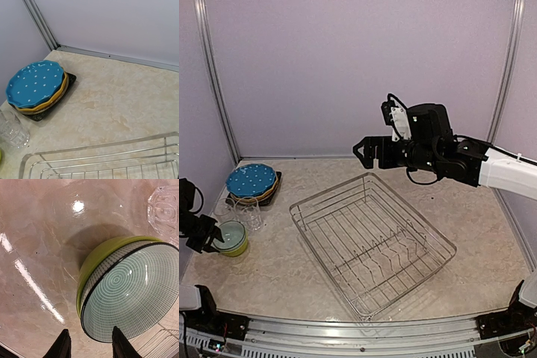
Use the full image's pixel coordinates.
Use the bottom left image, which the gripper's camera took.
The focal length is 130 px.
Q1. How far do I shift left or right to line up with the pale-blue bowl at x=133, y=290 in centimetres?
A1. 5.5 cm to the right, approximately.

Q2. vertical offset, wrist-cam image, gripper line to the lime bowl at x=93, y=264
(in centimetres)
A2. Jog 4.8 cm up.

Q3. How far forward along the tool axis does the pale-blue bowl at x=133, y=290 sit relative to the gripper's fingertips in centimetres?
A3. 6.6 cm ahead.

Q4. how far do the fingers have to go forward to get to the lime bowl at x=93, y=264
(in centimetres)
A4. 2.3 cm from the fingertips.

